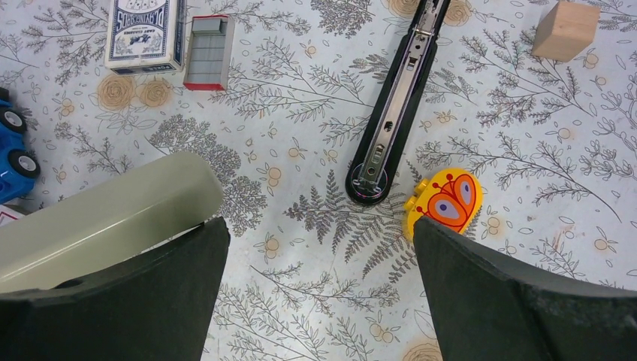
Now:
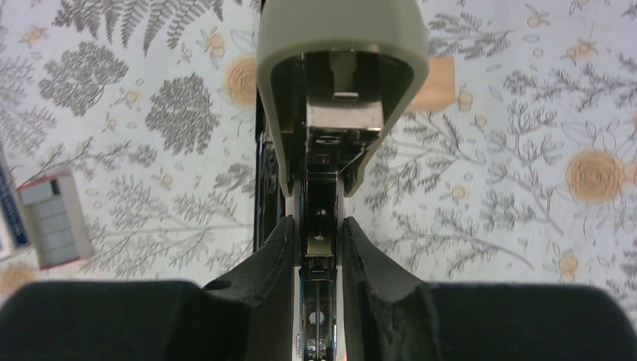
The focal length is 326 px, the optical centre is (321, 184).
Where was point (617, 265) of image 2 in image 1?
out of view
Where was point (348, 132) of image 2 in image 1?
moved
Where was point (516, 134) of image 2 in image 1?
[631, 100]
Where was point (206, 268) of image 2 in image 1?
[318, 129]
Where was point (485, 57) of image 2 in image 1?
[618, 31]
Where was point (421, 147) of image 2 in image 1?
[540, 86]
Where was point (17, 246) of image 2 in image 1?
[174, 59]
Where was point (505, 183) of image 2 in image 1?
[610, 138]
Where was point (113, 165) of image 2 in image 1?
[271, 27]
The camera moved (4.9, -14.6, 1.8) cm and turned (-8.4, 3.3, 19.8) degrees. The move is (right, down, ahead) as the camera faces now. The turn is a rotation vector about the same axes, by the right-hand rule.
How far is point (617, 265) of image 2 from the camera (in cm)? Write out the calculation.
Match in image 1: out of view, so can't triangulate
Depth: about 23.2 cm
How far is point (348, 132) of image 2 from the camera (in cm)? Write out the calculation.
Match in image 1: it moved, so can't triangulate
Depth: about 7.8 cm
